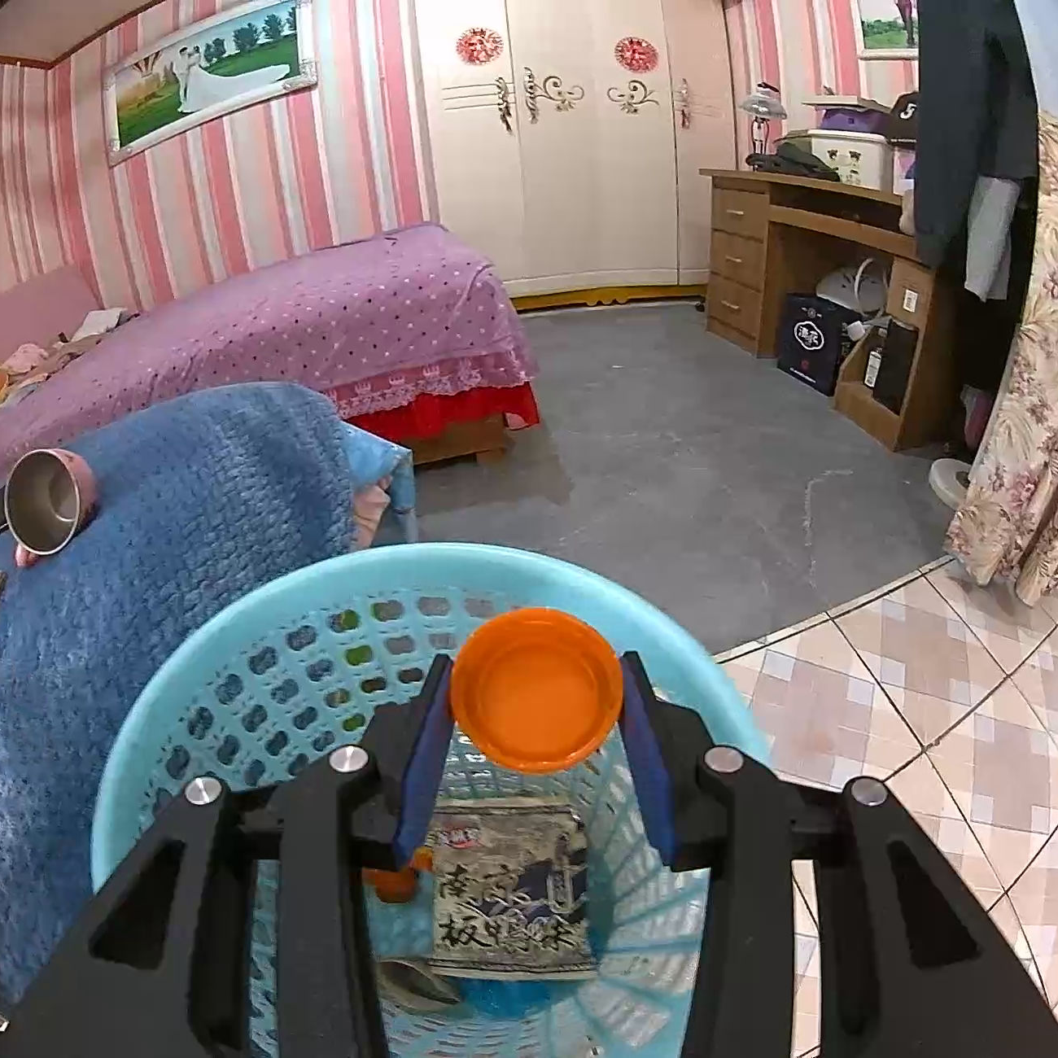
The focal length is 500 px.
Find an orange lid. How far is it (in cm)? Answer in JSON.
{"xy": [533, 681], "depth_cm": 11.2}
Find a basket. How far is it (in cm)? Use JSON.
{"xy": [280, 681], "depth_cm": 22.1}
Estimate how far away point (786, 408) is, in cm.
137.9
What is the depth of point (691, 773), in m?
0.071
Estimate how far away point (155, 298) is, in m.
2.118
